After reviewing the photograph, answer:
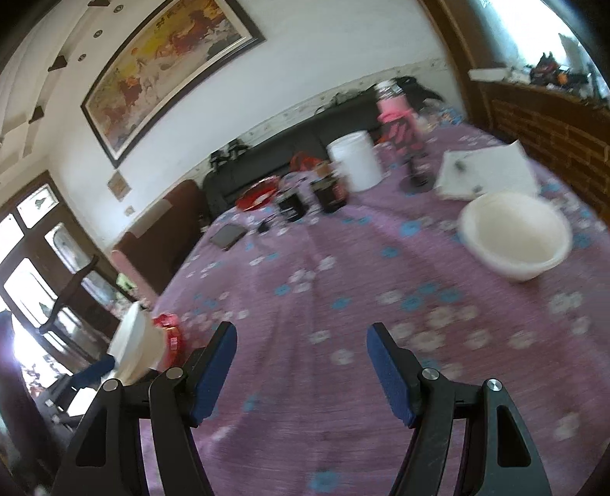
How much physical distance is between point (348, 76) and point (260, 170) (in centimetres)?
94.7

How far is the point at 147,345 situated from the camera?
0.835ft

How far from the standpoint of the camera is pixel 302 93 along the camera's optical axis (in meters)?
1.454

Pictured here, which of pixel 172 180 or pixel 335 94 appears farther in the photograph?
pixel 172 180

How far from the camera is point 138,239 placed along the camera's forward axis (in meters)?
1.238

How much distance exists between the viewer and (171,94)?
1.426m

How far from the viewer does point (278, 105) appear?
4.977ft

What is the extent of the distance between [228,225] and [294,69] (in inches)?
54.29

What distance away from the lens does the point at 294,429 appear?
0.169 metres

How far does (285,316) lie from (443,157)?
17.87 inches

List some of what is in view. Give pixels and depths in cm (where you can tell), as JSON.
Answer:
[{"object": "lone white plastic bowl", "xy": [515, 235]}, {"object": "open white notebook", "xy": [486, 170], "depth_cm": 30.7}]

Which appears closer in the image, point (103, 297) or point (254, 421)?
point (254, 421)

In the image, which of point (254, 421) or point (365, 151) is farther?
point (365, 151)

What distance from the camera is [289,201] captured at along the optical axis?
0.490 meters

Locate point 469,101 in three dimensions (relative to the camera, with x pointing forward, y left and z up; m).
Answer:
(1.065, -1.083, 0.988)

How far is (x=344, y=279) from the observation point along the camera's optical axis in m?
0.299

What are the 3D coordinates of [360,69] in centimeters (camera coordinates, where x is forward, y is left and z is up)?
(129.6, -39.7, 127.2)

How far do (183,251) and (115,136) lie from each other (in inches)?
61.11
